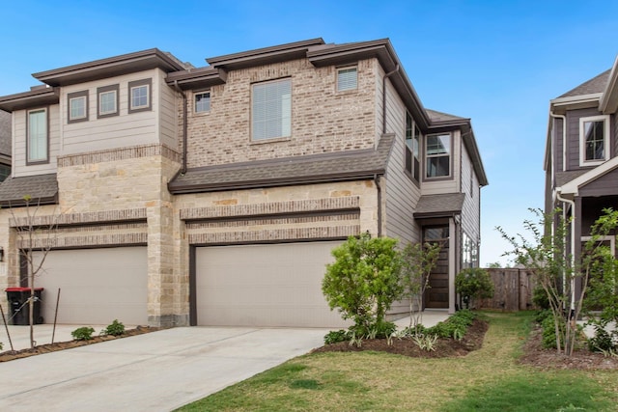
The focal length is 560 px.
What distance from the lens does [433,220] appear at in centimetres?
1722

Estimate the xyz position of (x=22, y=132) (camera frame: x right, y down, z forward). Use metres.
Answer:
(-8.43, -2.16, 16.61)

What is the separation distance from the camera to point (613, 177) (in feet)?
41.0

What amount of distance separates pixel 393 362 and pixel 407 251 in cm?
278

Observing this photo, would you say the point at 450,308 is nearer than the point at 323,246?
No

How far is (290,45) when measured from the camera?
13219 millimetres

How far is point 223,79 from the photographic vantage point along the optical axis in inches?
554

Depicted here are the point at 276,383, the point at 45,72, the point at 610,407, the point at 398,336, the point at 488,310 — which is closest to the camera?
the point at 610,407

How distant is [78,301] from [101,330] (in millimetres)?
3123

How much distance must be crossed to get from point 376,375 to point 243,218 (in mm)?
7268

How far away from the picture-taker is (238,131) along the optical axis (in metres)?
14.0

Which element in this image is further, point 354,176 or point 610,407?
point 354,176

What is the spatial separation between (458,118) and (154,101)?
30.2 ft

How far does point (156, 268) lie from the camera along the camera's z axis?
527 inches

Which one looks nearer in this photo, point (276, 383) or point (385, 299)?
point (276, 383)

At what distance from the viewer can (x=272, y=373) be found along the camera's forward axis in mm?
7117

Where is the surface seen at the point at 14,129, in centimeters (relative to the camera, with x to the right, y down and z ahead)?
(-873, -226, 1670)

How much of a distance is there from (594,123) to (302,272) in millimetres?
8914

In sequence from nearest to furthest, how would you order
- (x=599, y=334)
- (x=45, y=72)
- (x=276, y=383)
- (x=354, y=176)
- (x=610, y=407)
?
(x=610, y=407), (x=276, y=383), (x=599, y=334), (x=354, y=176), (x=45, y=72)

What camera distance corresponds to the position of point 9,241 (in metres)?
15.4

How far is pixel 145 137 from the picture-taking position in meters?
13.9

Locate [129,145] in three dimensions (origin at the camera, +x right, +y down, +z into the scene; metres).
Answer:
(-4.47, -1.52, 14.09)

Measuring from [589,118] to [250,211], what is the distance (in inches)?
371
